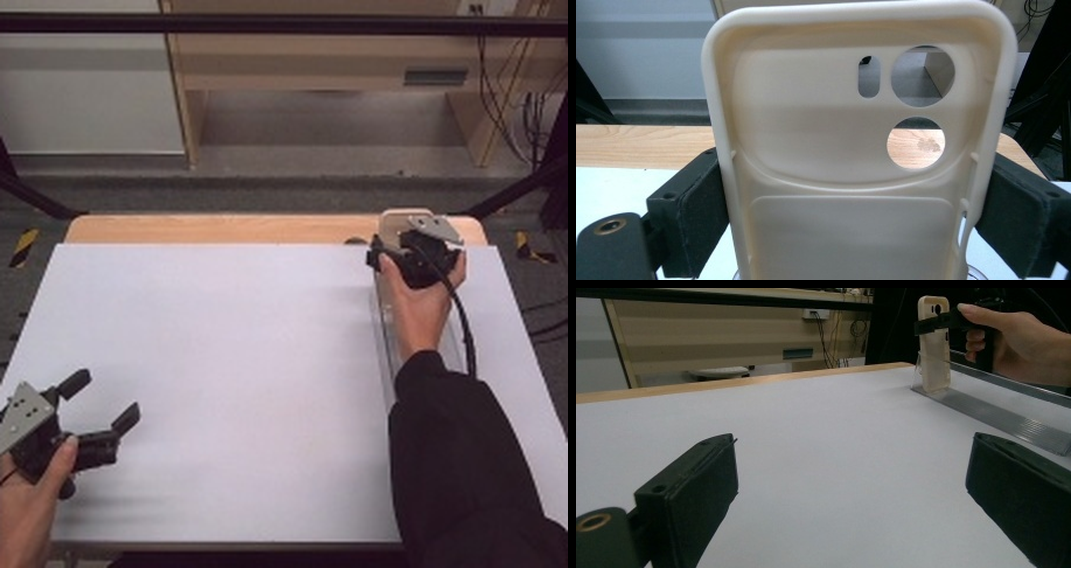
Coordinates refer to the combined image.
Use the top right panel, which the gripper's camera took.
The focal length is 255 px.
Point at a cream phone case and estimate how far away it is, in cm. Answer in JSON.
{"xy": [850, 175], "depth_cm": 8.6}
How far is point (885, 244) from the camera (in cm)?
9.0
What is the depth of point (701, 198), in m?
0.071
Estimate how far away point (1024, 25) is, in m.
1.073
